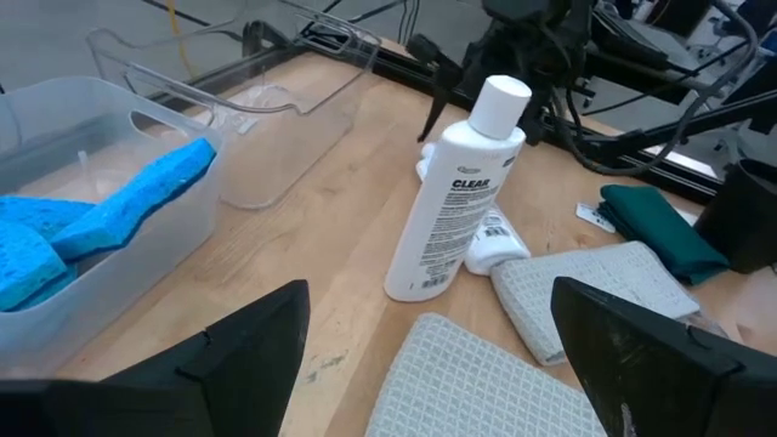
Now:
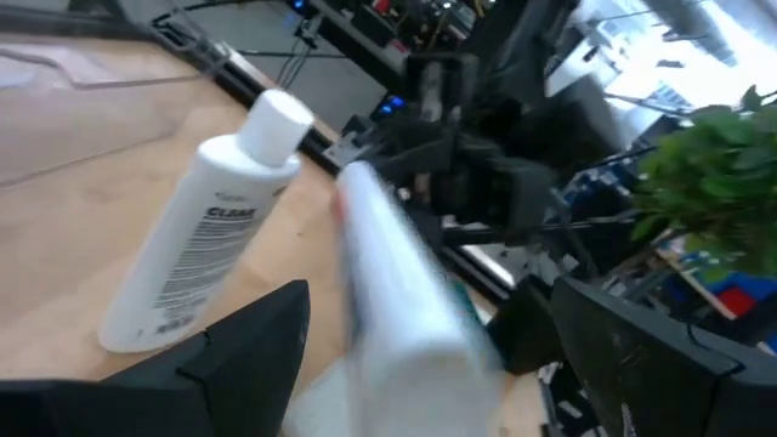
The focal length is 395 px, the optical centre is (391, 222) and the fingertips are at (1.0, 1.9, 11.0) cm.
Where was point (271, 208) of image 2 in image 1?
[502, 177]
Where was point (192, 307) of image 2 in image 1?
[445, 267]
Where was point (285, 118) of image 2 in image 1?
[511, 96]
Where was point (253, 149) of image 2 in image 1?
[485, 128]
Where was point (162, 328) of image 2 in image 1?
[425, 283]
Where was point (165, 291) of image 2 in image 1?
[426, 252]
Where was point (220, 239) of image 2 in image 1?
[463, 208]
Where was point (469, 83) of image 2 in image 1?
out of view
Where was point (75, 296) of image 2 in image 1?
[349, 269]
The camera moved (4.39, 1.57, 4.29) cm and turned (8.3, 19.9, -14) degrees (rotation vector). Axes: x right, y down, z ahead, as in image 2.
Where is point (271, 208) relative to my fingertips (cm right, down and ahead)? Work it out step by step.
Same point in image 1: (502, 177)
Lens distortion: small
With the camera's turn undone = (502, 177) rotated by (-8.3, -19.9, 14) degrees = (363, 246)
Parallax in x = 363 - 271 = 92 px
Pixels from centre = 363 - 391 = -28 px
Depth = (focal length × move right - pixels from centre × move ahead) / parallax = (395 × 4.39 - (-28) × 4.29) / 92 = (1734.05 - (-120.12)) / 92 = 1854.17 / 92 = 20.2 cm
Right of the camera = (x - centre x) × depth / focal length = (271 - 391) × 20.2 / 395 = -6.1 cm
Down from the camera = (y - centre y) × depth / focal length = (208 - 222) × 20.2 / 395 = -0.7 cm
Offset = (right, down, depth) - fingertips = (-6.1, -0.7, 20.2) - (1.0, 1.9, 11.0) = (-7.1, -2.6, 9.2) cm
Between the fingers? no
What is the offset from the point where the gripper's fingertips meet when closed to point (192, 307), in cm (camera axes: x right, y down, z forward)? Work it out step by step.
Same point in image 1: (445, 267)
Lens distortion: small
With the camera's turn undone = (445, 267) rotated by (-8.3, -19.9, 14) degrees = (286, 323)
Parallax in x = 286 - 192 = 94 px
Pixels from centre = 286 - 391 = -105 px
Depth = (focal length × move right - pixels from centre × move ahead) / parallax = (395 × 4.39 - (-105) × 4.29) / 94 = (1734.05 - (-450.45)) / 94 = 2184.5 / 94 = 23.2 cm
Right of the camera ≈ -11.8 cm
Down from the camera ≈ 5.1 cm
Offset = (right, down, depth) - fingertips = (-11.8, 5.1, 23.2) - (1.0, 1.9, 11.0) = (-12.8, 3.2, 12.2) cm
Between the fingers? no
